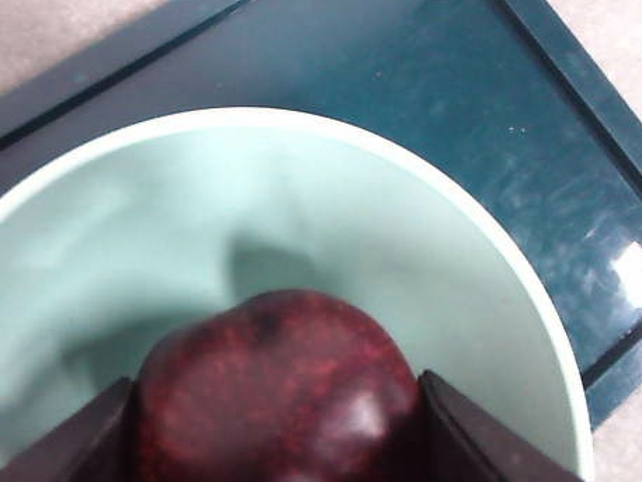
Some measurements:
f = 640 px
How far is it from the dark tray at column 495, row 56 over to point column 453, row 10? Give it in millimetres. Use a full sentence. Measured in 3D, the distance from the dark tray at column 495, row 56 to point column 453, row 10 is 19 mm.
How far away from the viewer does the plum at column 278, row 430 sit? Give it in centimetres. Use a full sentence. From the viewpoint of this photo, the plum at column 278, row 430 is 9.5 cm away.
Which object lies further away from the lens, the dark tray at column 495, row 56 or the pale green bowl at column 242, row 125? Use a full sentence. Comparing the dark tray at column 495, row 56 with the pale green bowl at column 242, row 125, the object at greater depth is the dark tray.
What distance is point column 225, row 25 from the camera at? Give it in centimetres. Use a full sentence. The camera sees point column 225, row 25 at a depth of 18.2 cm.
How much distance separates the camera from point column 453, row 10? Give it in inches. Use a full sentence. The depth of point column 453, row 10 is 7.9 in.
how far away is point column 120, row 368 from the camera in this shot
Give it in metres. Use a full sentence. From the viewpoint of this photo, point column 120, row 368 is 0.155 m away.
